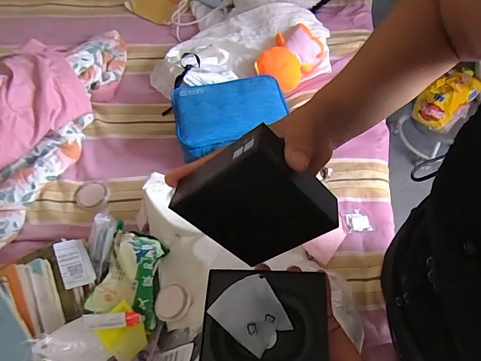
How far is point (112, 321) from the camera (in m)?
0.662
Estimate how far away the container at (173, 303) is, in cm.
69.1
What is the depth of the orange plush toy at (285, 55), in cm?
99.3
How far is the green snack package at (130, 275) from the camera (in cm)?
71.9
